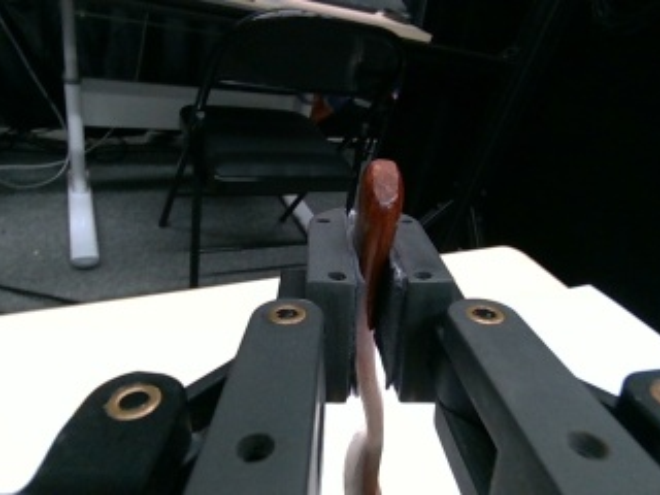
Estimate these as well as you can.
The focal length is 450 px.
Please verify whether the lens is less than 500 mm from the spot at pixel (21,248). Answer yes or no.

No.

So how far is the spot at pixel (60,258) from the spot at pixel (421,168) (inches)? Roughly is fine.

43 in.

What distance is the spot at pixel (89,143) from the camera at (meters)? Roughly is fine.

1.54 m.

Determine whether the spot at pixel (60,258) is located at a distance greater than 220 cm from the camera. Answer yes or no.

No.

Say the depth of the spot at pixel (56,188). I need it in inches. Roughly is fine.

58 in.

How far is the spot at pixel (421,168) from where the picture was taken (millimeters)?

1416 mm.

